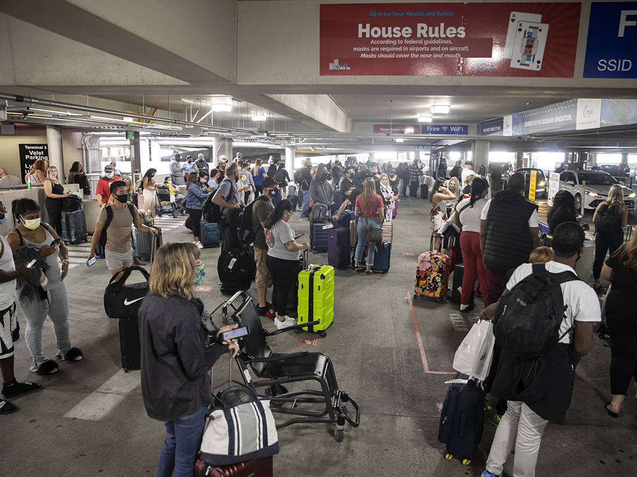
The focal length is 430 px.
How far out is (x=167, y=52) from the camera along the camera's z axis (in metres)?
3.69

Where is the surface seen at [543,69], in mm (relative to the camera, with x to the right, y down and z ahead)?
(2380, -1789, 4544)

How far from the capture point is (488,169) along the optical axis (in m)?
19.1

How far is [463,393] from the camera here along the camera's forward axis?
3.08 meters

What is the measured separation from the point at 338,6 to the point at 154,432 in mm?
4419

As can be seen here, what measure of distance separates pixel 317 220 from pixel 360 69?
4.93 metres

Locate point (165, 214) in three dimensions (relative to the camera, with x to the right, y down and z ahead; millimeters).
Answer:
(-5397, -834, 15417)

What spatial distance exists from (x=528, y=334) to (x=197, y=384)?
1887 mm

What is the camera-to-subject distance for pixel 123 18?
312 centimetres

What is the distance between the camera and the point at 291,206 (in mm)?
5139

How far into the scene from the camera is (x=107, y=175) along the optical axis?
34.7 feet

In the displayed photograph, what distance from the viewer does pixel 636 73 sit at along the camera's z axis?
175 inches

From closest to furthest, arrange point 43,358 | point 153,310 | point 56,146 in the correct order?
point 153,310
point 43,358
point 56,146

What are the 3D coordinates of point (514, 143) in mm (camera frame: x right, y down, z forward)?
(9907, -4784, 21764)

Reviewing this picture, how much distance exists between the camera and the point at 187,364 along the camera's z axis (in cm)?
225

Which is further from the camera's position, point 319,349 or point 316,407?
point 319,349

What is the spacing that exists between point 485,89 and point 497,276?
6.89 ft

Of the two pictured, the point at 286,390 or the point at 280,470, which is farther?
the point at 286,390

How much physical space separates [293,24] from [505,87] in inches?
96.3

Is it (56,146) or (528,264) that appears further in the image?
(56,146)

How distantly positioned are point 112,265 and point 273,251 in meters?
2.00

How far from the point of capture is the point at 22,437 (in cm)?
340

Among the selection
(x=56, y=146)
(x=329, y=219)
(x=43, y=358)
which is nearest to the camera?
(x=43, y=358)
